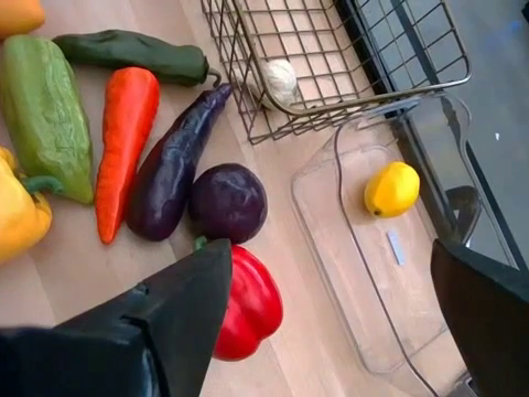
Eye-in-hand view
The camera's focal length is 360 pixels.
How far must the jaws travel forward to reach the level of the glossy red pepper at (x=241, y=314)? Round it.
12 centimetres
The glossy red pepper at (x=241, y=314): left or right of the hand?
left
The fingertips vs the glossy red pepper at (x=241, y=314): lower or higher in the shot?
higher
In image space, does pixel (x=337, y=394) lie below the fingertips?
yes
